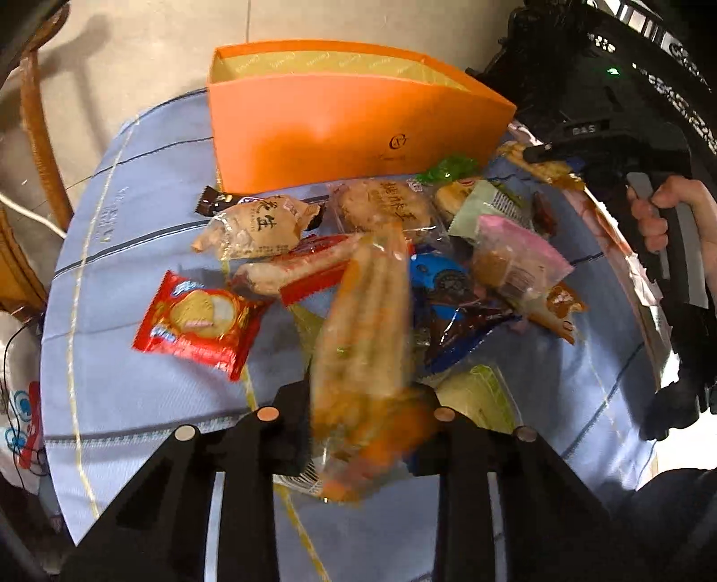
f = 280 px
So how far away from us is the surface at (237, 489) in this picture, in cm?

4.7 cm

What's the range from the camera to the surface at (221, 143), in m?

0.178 m

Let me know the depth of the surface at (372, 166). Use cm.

26.4 cm

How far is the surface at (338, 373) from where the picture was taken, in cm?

9.0 cm

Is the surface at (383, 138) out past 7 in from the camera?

yep

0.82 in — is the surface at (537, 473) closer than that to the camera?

nope

